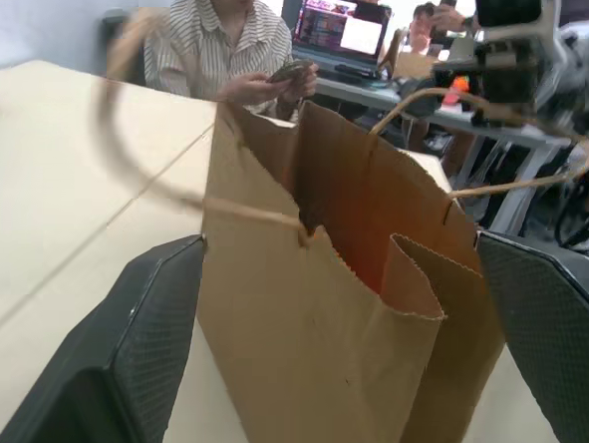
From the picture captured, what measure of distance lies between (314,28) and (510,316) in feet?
4.877

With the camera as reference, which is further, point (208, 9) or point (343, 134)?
point (208, 9)

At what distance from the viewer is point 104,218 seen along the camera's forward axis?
1.349 feet

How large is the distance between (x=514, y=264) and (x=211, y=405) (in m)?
0.223

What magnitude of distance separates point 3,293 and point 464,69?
392 mm

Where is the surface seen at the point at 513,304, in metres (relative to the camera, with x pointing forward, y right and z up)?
(0.085, 0.048, -0.018)

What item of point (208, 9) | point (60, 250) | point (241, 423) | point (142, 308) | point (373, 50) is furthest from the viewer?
point (373, 50)

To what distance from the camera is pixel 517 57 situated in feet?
0.872

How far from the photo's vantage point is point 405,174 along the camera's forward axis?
210 millimetres

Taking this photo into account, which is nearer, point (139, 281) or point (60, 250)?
point (139, 281)

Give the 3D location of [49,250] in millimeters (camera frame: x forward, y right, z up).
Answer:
(354, -222, -27)

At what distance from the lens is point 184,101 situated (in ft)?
2.656

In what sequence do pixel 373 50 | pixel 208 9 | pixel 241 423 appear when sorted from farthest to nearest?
1. pixel 373 50
2. pixel 208 9
3. pixel 241 423

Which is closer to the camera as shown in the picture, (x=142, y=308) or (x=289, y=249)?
(x=142, y=308)

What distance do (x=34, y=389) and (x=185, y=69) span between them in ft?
3.370

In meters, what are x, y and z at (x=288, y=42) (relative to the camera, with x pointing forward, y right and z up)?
(1.140, -0.017, 0.528)

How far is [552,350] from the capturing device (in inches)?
2.80

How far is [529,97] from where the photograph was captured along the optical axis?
281mm

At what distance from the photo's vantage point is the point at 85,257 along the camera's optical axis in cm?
35.5

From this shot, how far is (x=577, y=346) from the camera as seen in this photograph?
0.065 meters

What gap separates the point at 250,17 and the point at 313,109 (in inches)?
35.14

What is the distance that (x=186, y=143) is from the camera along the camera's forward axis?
61.1 centimetres
